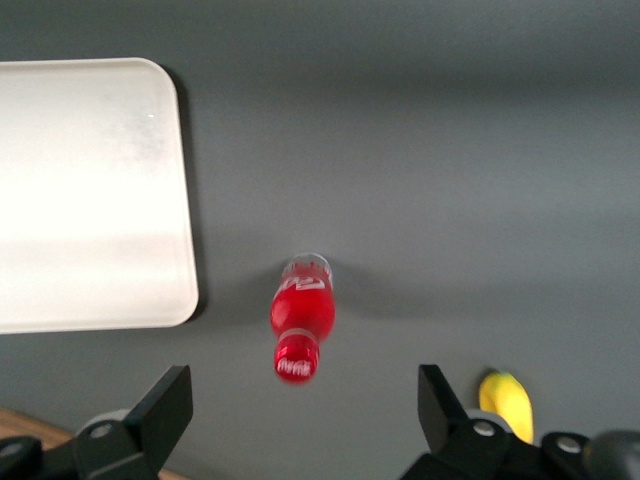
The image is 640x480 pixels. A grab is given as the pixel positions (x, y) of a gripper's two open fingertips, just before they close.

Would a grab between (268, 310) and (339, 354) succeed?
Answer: Yes

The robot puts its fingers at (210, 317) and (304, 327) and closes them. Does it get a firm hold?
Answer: No

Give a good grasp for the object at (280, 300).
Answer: [[251, 331], [345, 335]]

